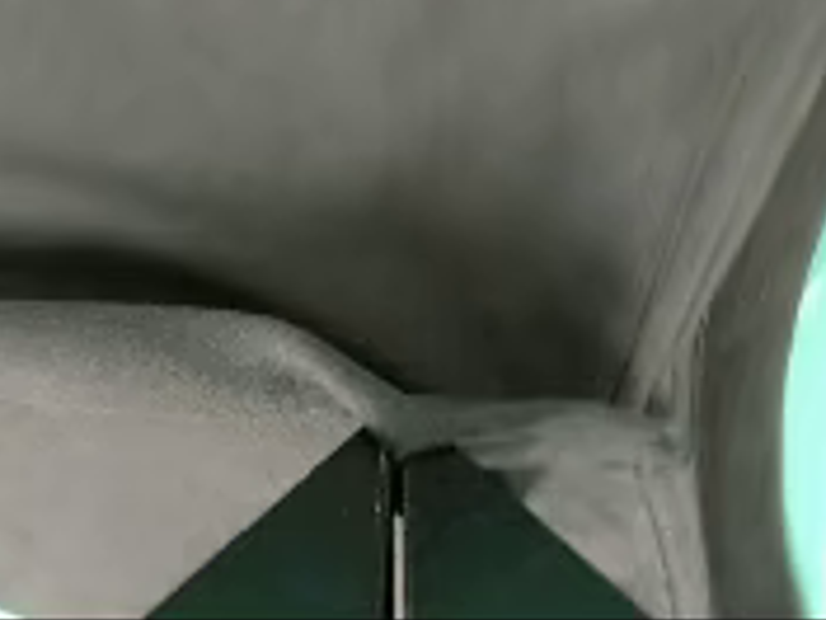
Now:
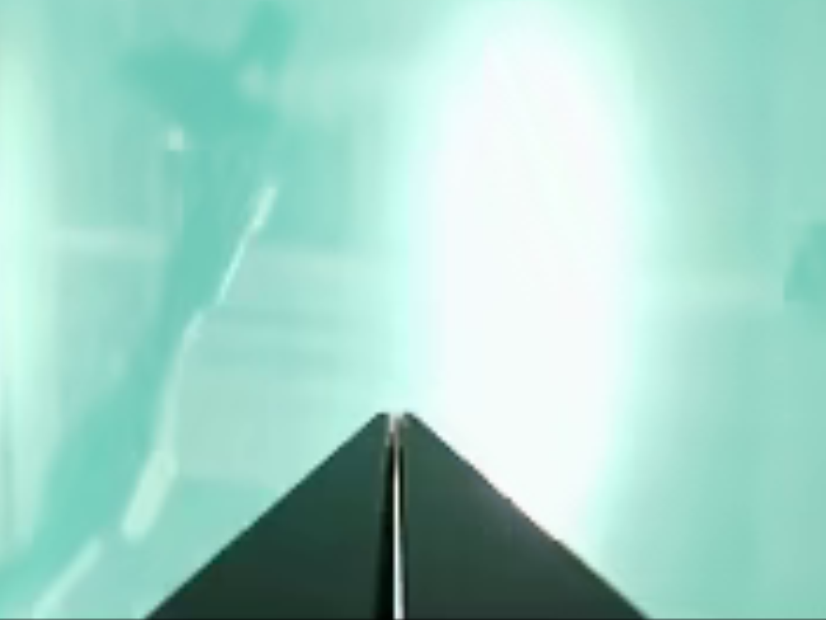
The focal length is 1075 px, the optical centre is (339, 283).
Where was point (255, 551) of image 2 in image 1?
on the gripper
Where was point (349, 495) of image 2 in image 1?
on the gripper
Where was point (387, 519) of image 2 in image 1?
on the gripper
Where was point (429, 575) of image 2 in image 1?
on the gripper
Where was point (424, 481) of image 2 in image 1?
on the gripper
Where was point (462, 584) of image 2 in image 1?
on the gripper
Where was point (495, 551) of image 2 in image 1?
on the gripper
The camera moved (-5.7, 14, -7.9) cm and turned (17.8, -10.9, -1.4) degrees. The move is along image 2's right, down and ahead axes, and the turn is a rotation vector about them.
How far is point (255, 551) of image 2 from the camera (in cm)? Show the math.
Match in image 1: it moves with the camera, so can't triangulate
Depth ≈ 11.8 cm
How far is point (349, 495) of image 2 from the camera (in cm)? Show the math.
Match in image 1: it moves with the camera, so can't triangulate
Depth ≈ 13.4 cm
